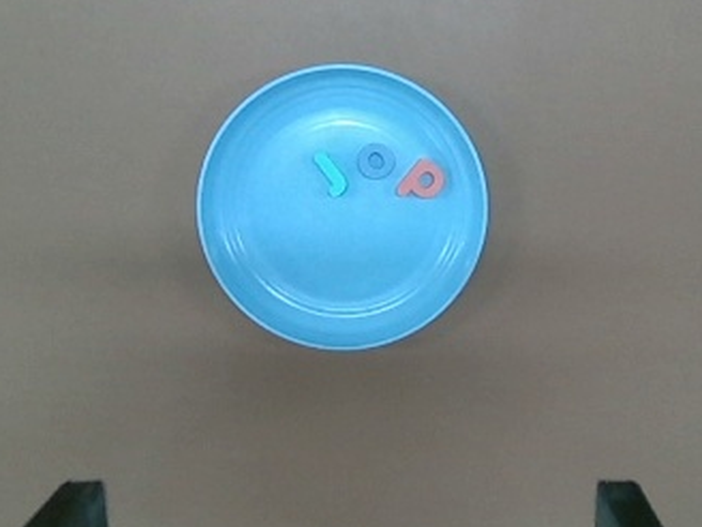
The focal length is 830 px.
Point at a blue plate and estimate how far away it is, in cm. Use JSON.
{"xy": [339, 273], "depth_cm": 58.6}
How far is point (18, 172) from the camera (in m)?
0.574
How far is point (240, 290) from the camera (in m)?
0.572
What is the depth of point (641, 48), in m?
0.587
